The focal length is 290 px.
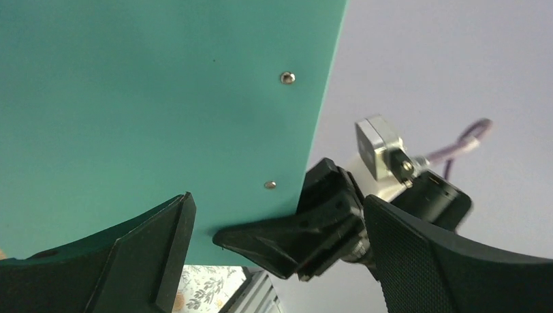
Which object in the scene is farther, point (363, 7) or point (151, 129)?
point (363, 7)

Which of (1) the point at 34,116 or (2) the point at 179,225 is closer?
(2) the point at 179,225

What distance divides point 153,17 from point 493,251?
6.45 inches

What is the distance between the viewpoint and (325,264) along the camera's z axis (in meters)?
0.256

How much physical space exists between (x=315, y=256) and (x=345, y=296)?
0.504m

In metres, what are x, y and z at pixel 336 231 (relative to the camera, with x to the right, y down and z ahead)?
(0.049, 0.061, 0.235)

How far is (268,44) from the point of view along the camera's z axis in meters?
0.156

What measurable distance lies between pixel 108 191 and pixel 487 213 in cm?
62.4

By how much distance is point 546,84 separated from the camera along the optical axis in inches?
18.79

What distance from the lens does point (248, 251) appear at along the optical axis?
0.254 m

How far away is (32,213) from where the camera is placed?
21.5 cm

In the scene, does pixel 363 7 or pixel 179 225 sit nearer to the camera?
pixel 179 225

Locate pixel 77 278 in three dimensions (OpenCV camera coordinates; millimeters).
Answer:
(-45, 27, 65)

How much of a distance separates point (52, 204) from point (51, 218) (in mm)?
14

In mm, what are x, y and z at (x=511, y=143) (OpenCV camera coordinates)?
(420, -23, 510)

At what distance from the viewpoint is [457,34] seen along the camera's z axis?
20.23 inches

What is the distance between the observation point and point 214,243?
26.0 centimetres

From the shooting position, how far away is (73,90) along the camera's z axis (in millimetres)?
163

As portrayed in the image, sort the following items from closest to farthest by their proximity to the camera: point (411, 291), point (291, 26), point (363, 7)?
point (411, 291) < point (291, 26) < point (363, 7)

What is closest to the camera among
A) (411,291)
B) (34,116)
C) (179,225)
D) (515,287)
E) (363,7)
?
(515,287)

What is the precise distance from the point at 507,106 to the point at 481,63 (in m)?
0.087

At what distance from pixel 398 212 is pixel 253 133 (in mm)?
107

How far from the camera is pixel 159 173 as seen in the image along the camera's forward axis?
20.7 cm
